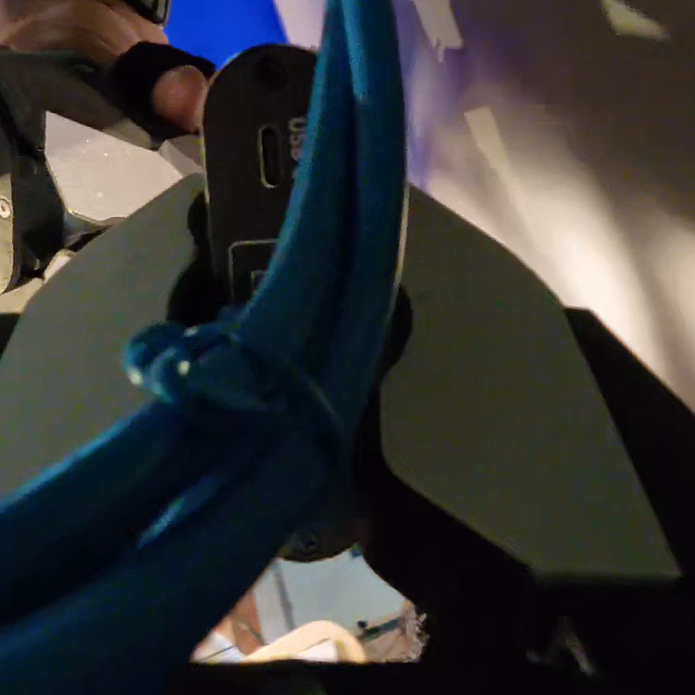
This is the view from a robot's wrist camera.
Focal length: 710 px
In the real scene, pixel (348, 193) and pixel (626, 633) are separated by 1.9 inches, point to point.
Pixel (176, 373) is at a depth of 2.5 inches.
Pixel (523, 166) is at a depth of 5.3 inches.
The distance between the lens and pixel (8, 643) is 2.0 inches.
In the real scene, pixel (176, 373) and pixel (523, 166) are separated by 3.7 inches, point to point.
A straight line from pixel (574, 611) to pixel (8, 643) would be 1.8 inches long.
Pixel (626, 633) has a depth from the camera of 2.6 inches.
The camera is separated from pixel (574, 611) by 2.6 inches.
